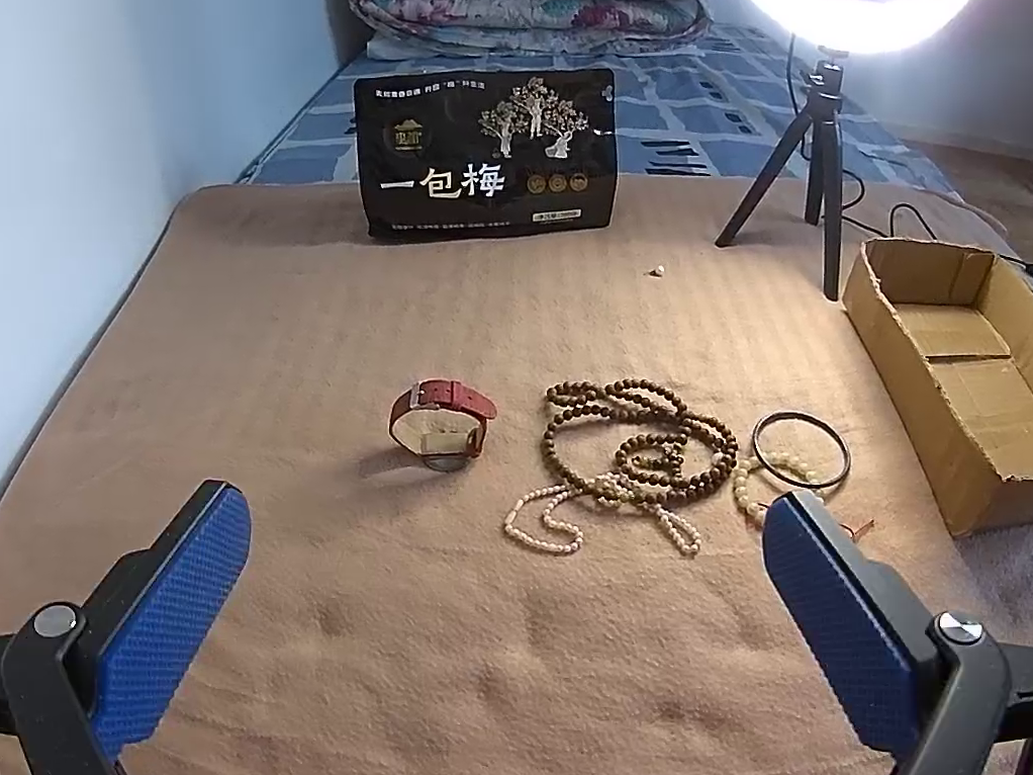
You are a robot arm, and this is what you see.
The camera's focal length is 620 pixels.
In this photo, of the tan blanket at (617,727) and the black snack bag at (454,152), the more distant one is the black snack bag.
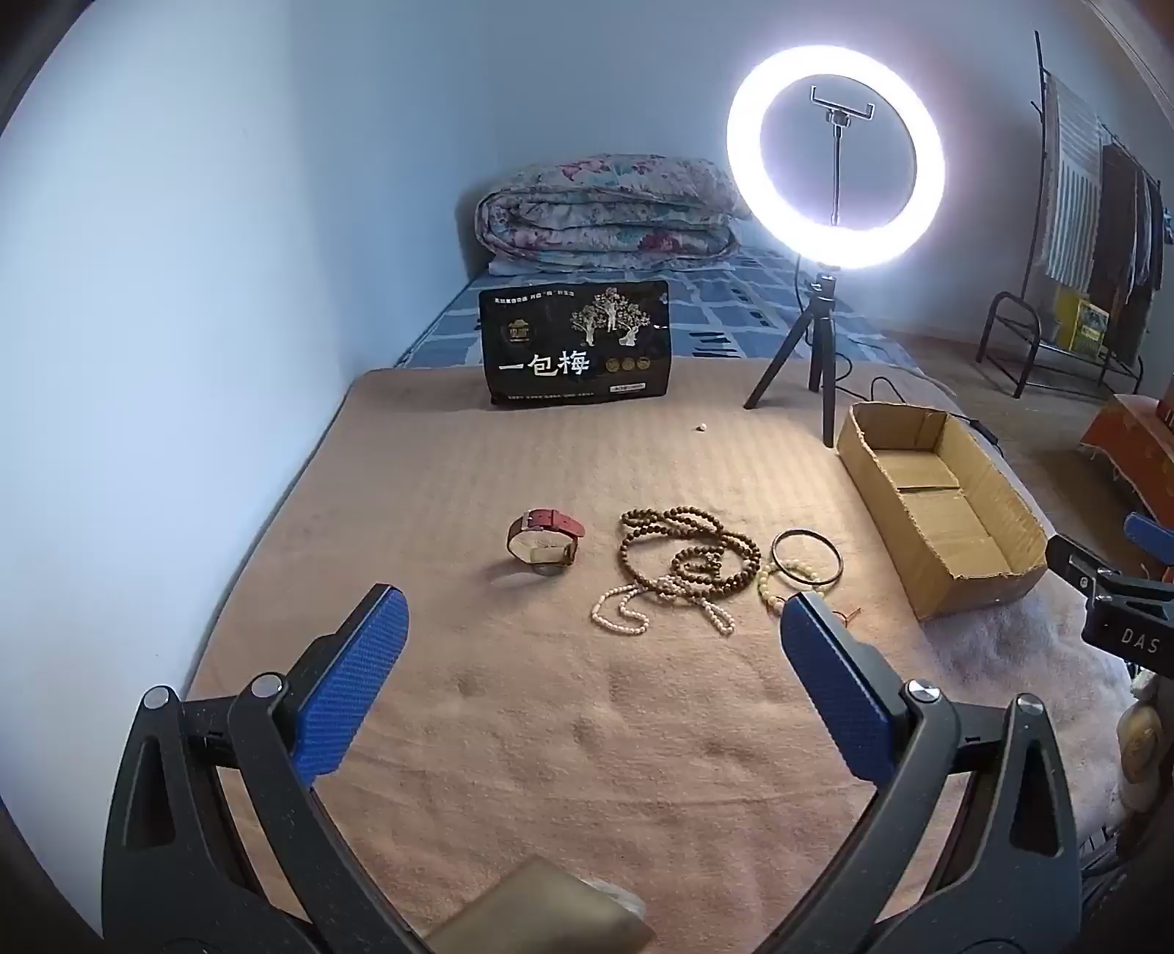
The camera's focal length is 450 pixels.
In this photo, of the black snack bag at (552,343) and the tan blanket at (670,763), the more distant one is the black snack bag.
